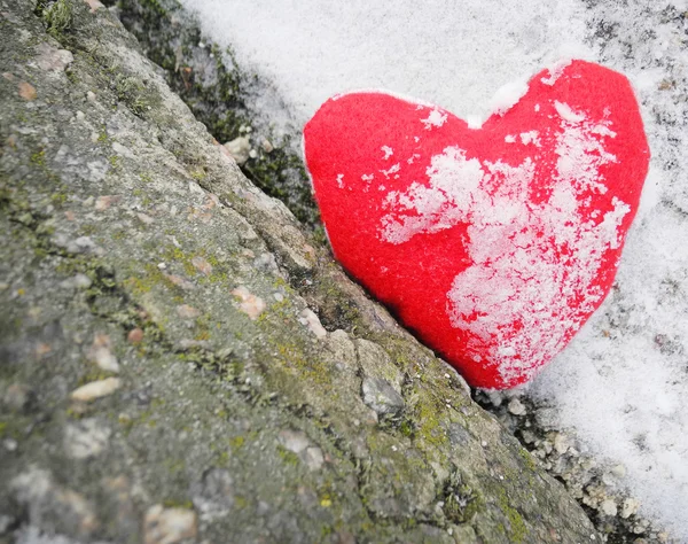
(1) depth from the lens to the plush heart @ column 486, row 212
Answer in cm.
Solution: 18.9 cm
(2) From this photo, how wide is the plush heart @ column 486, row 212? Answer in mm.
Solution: 92 mm
